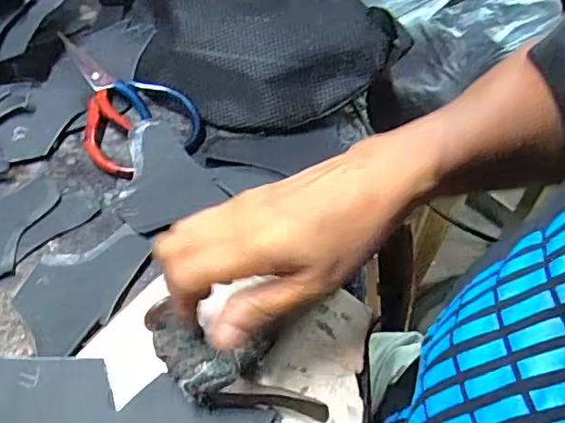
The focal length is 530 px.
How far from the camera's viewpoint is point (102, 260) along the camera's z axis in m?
0.396

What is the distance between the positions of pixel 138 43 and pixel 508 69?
13.12 inches

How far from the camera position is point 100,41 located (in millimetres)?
535

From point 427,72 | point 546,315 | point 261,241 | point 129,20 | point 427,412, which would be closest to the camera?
point 546,315

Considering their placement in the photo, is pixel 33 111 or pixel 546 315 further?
pixel 33 111

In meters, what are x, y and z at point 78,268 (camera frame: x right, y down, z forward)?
(-0.158, 0.044, 0.392)

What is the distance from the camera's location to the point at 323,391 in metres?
0.320

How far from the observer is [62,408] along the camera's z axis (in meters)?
0.297

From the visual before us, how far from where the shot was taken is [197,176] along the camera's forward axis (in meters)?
0.443

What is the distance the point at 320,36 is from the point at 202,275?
29.7 cm

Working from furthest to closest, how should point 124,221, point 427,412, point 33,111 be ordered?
1. point 33,111
2. point 124,221
3. point 427,412

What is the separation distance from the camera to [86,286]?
38.0 centimetres

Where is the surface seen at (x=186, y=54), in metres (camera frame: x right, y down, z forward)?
(-0.091, -0.144, 0.498)

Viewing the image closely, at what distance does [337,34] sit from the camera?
48.6cm

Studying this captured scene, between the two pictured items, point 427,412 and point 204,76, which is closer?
point 427,412

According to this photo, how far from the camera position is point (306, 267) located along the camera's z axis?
0.260 metres

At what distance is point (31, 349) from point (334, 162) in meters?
0.241

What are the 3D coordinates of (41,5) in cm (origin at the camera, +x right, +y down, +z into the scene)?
(-22.5, -19.1, 48.4)

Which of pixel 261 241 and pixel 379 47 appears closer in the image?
pixel 261 241

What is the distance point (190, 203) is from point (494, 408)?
28.0 centimetres

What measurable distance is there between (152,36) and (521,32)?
0.611 meters

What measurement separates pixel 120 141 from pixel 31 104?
0.087 m

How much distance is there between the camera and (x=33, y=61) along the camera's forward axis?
0.500 meters
